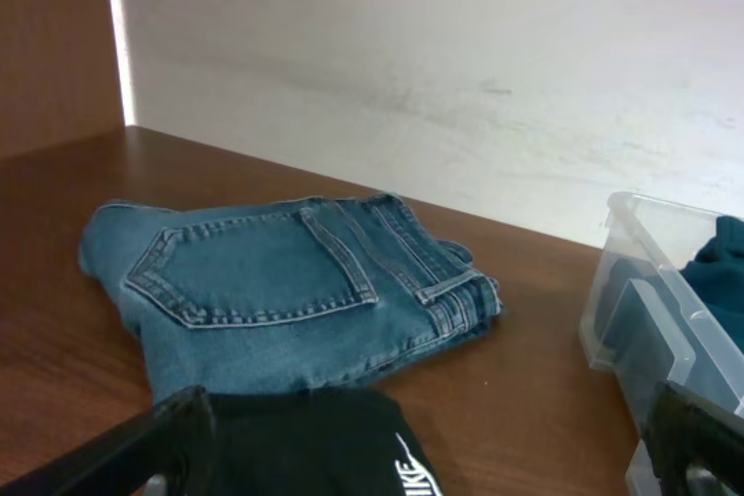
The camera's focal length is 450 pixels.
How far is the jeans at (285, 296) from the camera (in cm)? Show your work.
Real size ≈ 26.3 cm
Endpoints: (113, 301), (494, 291)
Size in the image = √((494 − 113)² + (301 − 291)²) = 381 px
Depth = focal length × real size / size in the image = 450 × 26.3 / 381 = 31.1 cm
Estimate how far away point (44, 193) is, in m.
0.465
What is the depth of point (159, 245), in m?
0.318
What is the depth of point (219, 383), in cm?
25.1
